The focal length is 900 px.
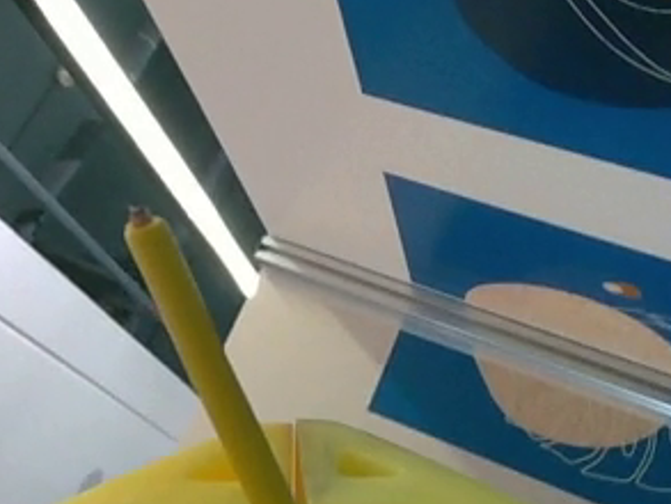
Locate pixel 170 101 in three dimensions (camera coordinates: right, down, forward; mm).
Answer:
(-560, -509, 3000)

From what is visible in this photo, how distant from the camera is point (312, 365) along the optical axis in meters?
1.052

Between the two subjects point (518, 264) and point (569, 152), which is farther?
point (518, 264)

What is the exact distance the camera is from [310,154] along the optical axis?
84.1 centimetres

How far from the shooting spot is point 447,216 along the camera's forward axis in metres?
0.837

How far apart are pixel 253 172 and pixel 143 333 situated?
2.646 m

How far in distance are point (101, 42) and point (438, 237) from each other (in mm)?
1741

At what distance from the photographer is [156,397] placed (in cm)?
338.3

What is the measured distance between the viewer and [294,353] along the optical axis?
3.484ft

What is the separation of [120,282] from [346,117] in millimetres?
2605

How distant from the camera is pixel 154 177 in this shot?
2944 millimetres

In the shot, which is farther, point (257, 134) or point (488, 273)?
point (488, 273)

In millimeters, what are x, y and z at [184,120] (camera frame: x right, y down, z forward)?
(-526, -458, 3085)

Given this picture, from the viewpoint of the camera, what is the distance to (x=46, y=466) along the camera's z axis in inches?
109.07

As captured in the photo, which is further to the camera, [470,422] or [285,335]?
[285,335]

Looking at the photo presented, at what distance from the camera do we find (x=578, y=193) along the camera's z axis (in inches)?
27.41

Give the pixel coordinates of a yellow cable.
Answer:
(218, 390)

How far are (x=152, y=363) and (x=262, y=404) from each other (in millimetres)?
2319
